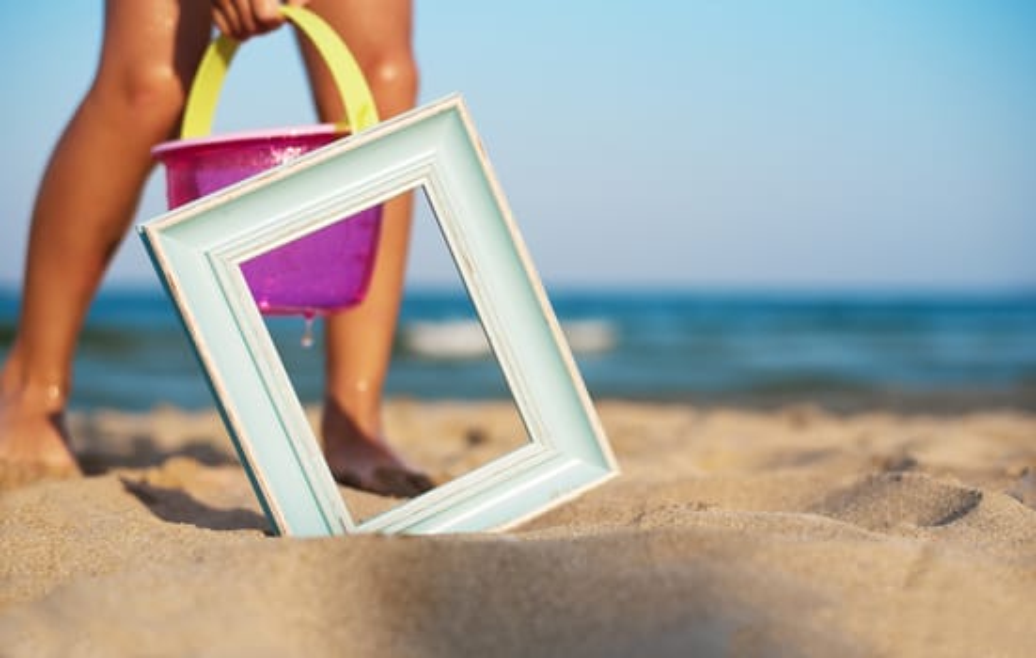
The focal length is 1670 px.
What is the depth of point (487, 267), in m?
1.16
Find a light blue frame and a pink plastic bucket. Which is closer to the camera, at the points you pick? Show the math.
Light blue frame: pixel (486, 275), depth ≈ 115.8 cm
Pink plastic bucket: pixel (294, 262), depth ≈ 129.6 cm
Depths: 115.8 < 129.6
Answer: light blue frame
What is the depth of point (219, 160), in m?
1.26
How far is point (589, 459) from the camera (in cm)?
116.0
